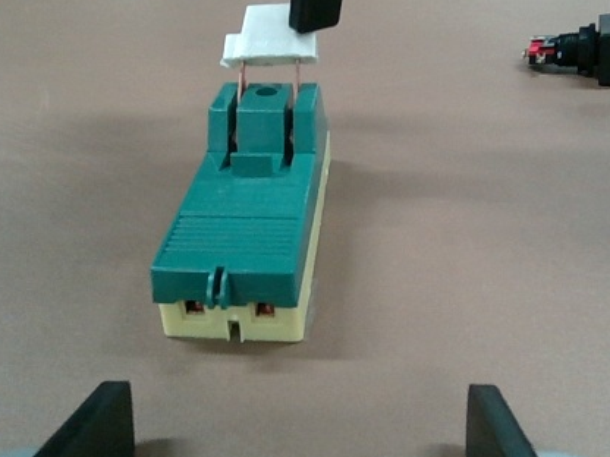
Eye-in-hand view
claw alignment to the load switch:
Left 1.9 cm and up 5.4 cm.
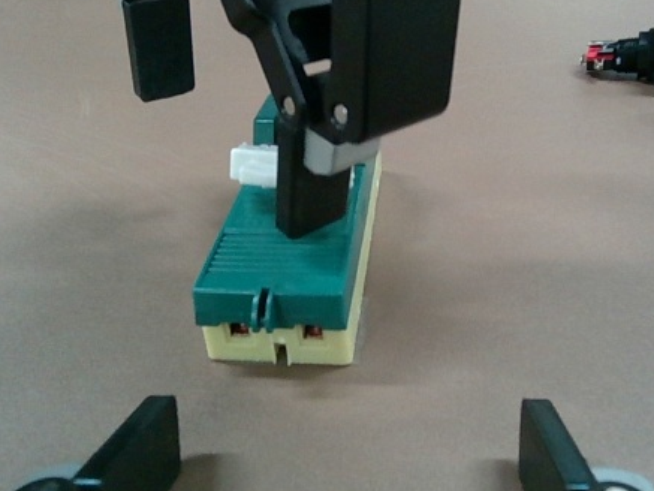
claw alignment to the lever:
Left 3.0 cm and up 7.5 cm.
